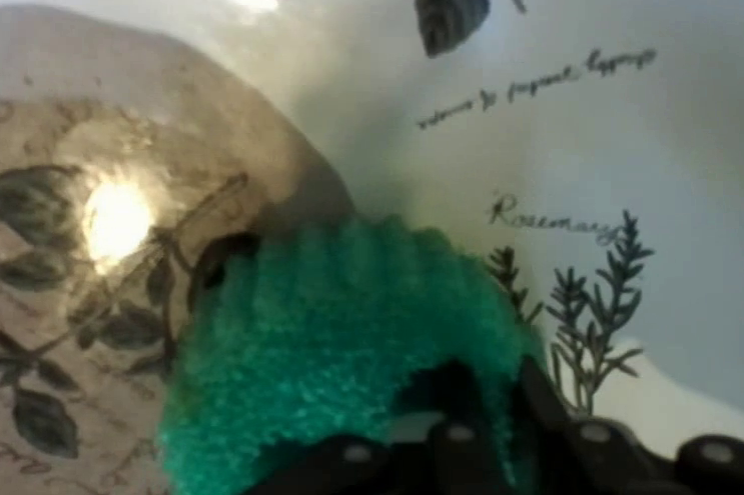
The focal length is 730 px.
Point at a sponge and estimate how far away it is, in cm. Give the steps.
Pixel: (356, 305)
Edges: (167, 395), (513, 309)
Size in the image = sqrt((513 - 167)^2 + (395 - 309)^2) = 357 px
Actual size ≈ 7.8 cm
Distance = focal length * actual size / size in the image = 730 * 7.8 / 357 = 15.9 cm
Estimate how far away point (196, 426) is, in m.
0.152
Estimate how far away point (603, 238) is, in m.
0.160
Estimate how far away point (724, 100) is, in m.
0.125
